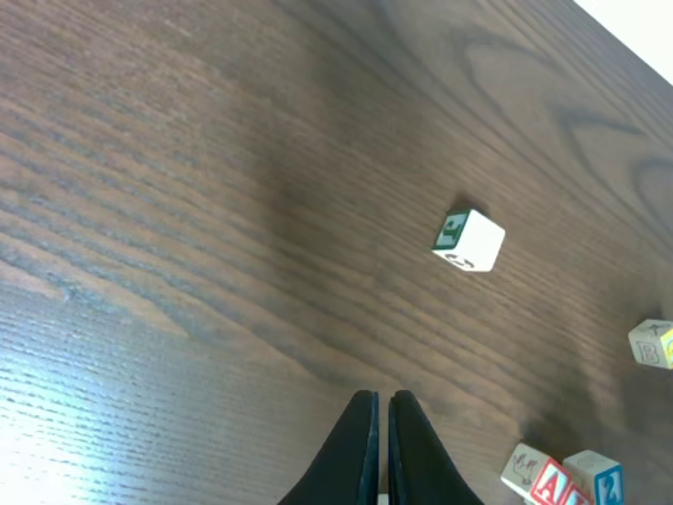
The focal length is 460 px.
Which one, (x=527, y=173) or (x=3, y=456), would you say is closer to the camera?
(x=3, y=456)

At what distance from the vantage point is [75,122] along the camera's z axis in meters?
0.240

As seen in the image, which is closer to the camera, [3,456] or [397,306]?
[3,456]

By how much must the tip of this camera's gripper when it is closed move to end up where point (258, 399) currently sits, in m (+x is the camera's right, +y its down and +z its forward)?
(-0.052, 0.050, 0.170)

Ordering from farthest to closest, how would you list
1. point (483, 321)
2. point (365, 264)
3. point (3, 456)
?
point (483, 321) > point (365, 264) > point (3, 456)

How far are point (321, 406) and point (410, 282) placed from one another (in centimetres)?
9.6

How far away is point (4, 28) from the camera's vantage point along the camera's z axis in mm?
232

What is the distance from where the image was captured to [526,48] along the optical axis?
34.2 cm

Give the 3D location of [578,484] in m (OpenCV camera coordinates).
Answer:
(0.180, 0.173, 0.321)

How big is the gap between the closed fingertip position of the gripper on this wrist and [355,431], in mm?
22

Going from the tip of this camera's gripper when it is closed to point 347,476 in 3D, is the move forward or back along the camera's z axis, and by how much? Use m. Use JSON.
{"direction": "back", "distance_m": 0.035}

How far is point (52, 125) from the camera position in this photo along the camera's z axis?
0.777 feet

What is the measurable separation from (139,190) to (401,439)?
0.722ft

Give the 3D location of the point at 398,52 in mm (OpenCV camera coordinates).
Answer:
(42, -135, 304)

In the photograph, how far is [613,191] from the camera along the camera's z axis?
0.369 metres

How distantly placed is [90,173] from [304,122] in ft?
0.388

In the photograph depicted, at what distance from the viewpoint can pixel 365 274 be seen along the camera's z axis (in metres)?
0.289

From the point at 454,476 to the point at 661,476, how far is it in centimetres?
45.2

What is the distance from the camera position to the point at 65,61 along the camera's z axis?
24.0cm

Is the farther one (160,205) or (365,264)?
(365,264)

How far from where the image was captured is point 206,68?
26.2cm

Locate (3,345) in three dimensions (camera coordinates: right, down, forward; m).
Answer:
(-0.155, 0.044, 0.227)

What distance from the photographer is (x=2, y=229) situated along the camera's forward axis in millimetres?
229

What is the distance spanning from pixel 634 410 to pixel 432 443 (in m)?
0.399

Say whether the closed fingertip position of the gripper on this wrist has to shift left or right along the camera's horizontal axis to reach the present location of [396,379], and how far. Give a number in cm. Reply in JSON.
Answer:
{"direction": "right", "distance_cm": 3.1}

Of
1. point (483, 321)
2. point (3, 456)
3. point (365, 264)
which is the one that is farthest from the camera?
point (483, 321)

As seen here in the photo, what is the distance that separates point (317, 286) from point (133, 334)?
0.101 meters
